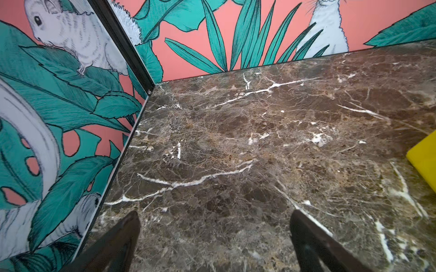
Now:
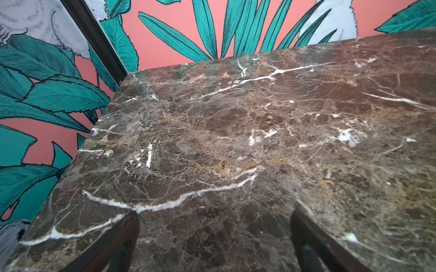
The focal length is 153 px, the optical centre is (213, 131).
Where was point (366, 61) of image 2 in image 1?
[346, 77]
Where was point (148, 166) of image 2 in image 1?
[178, 158]
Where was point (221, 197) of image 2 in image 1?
[228, 178]
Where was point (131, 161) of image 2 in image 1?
[166, 154]
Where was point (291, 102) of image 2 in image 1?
[282, 112]
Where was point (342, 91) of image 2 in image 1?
[322, 103]
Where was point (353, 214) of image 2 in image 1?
[311, 189]
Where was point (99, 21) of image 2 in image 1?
[134, 45]
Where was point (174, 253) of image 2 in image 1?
[199, 209]
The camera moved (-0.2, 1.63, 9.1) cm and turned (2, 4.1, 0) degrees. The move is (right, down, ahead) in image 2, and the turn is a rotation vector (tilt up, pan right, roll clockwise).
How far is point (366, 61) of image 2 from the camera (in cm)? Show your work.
Same point in image 1: (346, 77)
Lens distortion: small
Without the rotation = (346, 77) rotated by (-2, -4.1, 0) degrees = (327, 86)
Disparity in x = 327 - 366 = -39 px
Pixels from centre = 327 - 213 = 114 px
Depth = (focal length · move right - pixels from centre · move ahead) / disparity = (153 · (-0.2) - 114 · 9.1) / (-39) = (-30.6 - 1037.4) / (-39) = -1068 / (-39) = 27.4 cm
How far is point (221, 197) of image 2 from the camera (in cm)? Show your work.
Same point in image 1: (228, 178)
Lens distortion: small
Without the rotation = (228, 178) rotated by (-2, -4.1, 0) degrees = (217, 184)
Disparity in y = 184 - 197 = -13 px
Pixels from centre = 184 - 131 = 53 px
Depth = (focal length · move down - pixels from centre · move ahead) / disparity = (153 · 1.63 - 53 · 9.1) / (-13) = (249.39 - 482.3) / (-13) = -232.91 / (-13) = 17.9 cm
